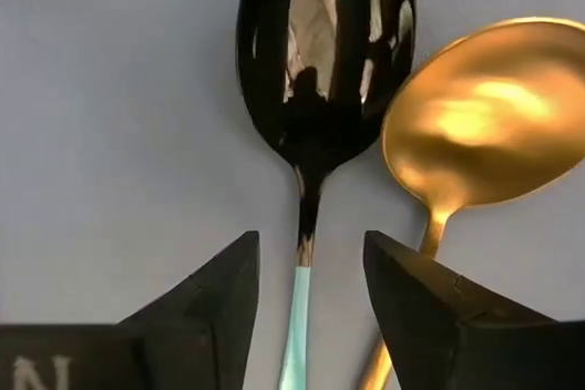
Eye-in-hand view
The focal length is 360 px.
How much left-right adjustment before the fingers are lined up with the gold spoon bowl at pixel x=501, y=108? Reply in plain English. 4.2 centimetres right to line up with the gold spoon bowl at pixel x=501, y=108.
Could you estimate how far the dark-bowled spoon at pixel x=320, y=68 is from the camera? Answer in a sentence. It's about 8.9 centimetres away.
